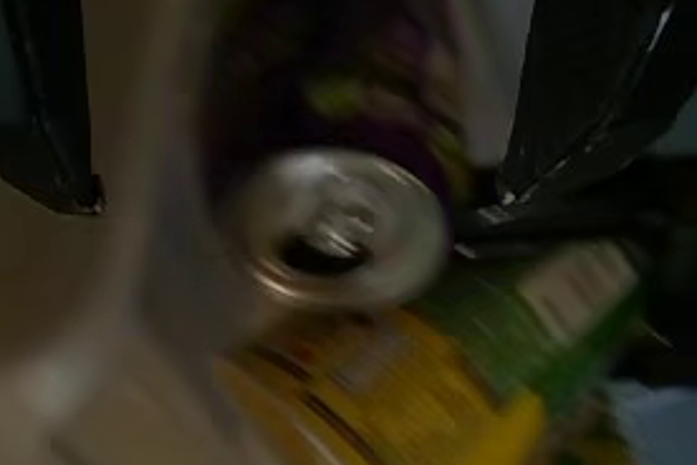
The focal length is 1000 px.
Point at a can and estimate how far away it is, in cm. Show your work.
Location: (339, 168)
Opposite edges: (206, 106), (461, 93)
Span in the image = √((461 − 206)² + (106 − 93)²) = 255 px
Actual span ≈ 5.8 cm
Distance from the camera = focal length × actual span / span in the image = 1000 × 5.8 / 255 = 22.7 cm
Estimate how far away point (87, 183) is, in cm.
10.0
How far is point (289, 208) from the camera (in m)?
0.218
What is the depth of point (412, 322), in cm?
25.4
